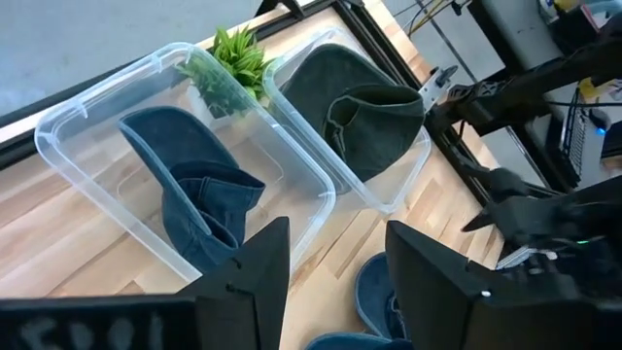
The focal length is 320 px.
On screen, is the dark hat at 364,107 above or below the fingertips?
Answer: above
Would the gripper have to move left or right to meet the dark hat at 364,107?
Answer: right
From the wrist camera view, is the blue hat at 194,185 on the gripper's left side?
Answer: yes
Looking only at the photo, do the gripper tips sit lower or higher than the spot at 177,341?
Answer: higher
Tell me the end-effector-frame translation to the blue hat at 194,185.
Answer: 160 millimetres to the left, then 88 millimetres down, then 270 millimetres forward
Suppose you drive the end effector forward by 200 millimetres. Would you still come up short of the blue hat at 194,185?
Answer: yes
